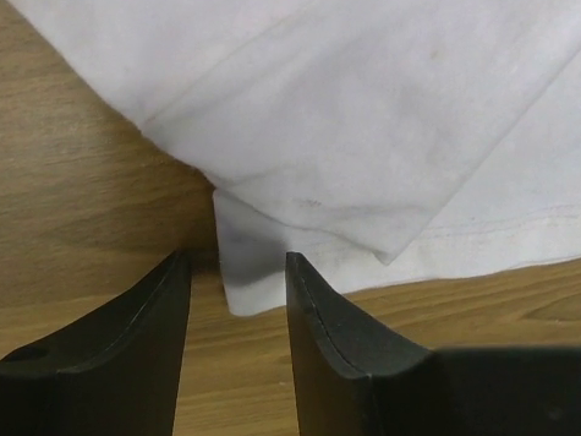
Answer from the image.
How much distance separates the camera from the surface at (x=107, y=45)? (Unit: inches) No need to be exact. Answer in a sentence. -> The surface at (x=107, y=45) has a depth from the camera of 4 in.
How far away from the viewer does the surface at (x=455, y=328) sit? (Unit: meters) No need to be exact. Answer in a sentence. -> In this image, the depth of the surface at (x=455, y=328) is roughly 0.19 m.
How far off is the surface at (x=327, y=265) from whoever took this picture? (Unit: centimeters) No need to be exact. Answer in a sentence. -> Along the camera's viewing axis, the surface at (x=327, y=265) is 16 cm out.
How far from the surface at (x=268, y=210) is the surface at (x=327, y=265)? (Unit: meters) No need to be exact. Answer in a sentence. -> The Euclidean distance from the surface at (x=327, y=265) to the surface at (x=268, y=210) measures 0.04 m.
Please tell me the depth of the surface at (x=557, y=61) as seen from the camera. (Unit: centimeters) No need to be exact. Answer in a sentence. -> From where the picture was taken, the surface at (x=557, y=61) is about 12 cm away.
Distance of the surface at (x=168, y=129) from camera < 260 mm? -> Yes
